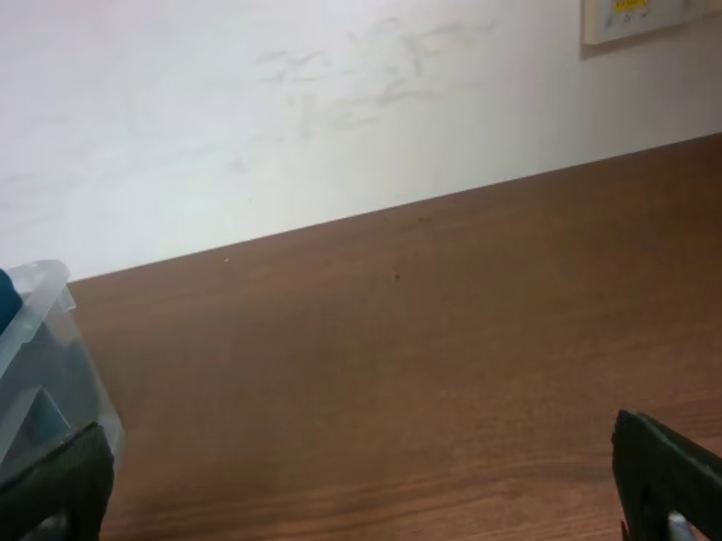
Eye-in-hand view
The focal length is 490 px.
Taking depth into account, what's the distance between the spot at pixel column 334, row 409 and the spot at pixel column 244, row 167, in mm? 354 millimeters
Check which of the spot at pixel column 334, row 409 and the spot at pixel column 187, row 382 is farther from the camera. the spot at pixel column 187, row 382
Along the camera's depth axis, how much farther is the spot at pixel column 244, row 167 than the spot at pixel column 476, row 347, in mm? 219 millimeters
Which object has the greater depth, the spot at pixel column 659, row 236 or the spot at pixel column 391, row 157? the spot at pixel column 391, row 157
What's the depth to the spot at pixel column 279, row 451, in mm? 317 millimeters
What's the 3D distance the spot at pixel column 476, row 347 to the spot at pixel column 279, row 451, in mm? 160 millimeters
